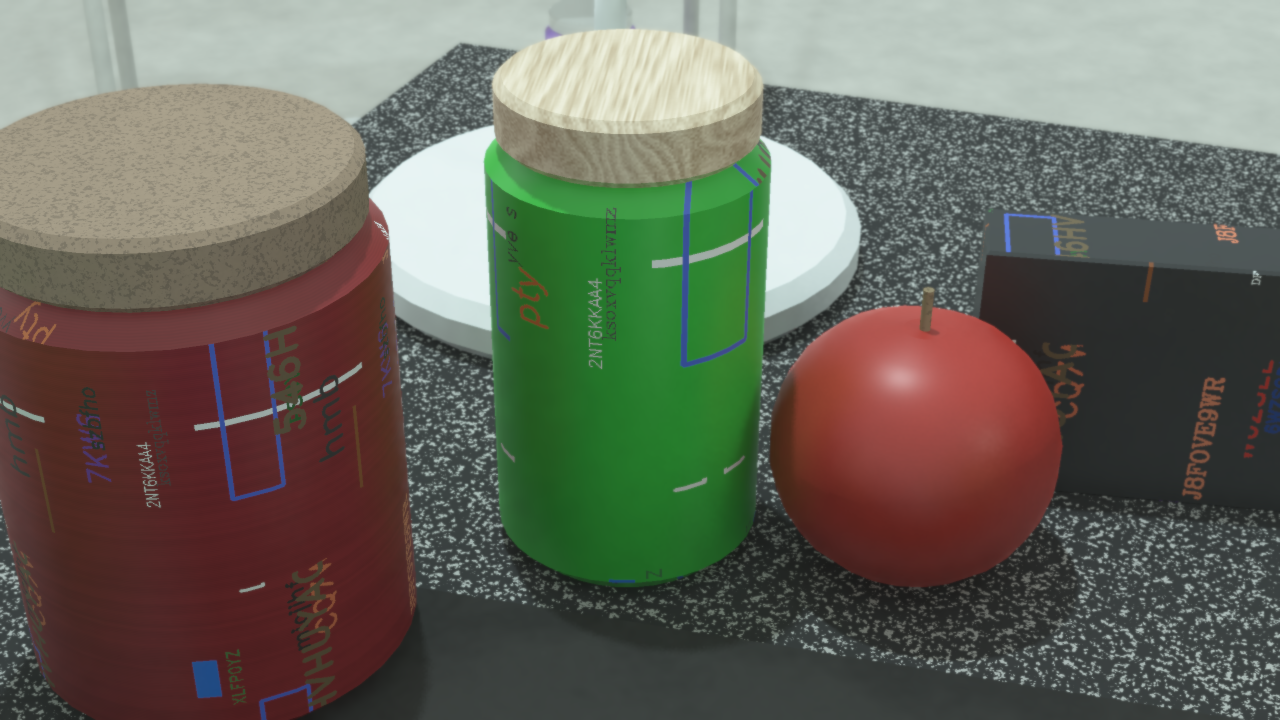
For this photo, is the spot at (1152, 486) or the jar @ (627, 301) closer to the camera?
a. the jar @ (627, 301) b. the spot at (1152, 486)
a.
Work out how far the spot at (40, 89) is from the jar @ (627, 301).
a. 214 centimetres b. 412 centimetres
a.
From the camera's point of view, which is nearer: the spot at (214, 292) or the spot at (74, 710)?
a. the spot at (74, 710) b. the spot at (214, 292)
b.
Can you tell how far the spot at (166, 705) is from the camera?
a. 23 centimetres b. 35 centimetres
b.
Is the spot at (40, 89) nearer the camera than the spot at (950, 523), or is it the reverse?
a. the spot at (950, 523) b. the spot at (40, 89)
a.
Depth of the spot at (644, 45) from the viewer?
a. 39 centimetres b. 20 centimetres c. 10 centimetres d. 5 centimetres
a.
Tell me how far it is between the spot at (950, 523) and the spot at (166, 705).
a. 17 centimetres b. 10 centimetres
a.
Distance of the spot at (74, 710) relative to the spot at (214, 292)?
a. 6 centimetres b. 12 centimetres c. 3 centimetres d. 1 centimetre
b.
